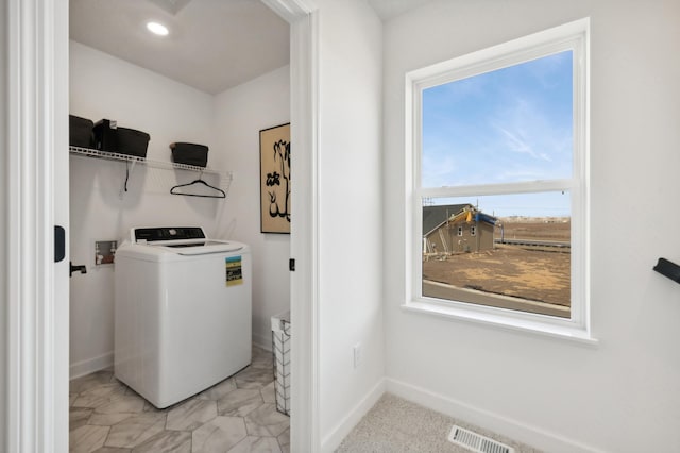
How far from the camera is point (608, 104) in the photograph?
1.38m

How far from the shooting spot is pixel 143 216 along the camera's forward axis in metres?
2.54

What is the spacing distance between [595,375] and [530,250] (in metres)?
0.65

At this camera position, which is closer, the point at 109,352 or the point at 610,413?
the point at 610,413

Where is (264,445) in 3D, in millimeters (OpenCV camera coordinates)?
(-399, 1146, 1569)

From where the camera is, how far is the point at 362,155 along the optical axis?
1.79 metres

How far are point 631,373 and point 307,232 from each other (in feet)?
5.24

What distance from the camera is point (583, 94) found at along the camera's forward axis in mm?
1504

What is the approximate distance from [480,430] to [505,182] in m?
1.40

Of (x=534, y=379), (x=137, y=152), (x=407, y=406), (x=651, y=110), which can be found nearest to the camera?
(x=651, y=110)

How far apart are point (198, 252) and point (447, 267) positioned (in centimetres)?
163

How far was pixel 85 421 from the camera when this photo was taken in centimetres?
173

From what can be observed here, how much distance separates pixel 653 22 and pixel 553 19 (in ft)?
1.27

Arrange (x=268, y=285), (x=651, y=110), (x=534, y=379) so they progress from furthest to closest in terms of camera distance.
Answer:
(x=268, y=285)
(x=534, y=379)
(x=651, y=110)

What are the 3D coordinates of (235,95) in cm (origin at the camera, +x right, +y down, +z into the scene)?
(-101, -127, 290)

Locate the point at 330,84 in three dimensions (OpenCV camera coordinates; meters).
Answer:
(-0.05, -0.72, 1.51)

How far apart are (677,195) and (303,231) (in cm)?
161

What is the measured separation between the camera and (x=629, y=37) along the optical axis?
1337mm

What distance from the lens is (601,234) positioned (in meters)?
1.40

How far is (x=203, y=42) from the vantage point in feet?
7.13

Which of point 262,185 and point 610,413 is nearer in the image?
point 610,413

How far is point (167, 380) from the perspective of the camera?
182 cm

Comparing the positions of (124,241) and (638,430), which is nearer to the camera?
(638,430)
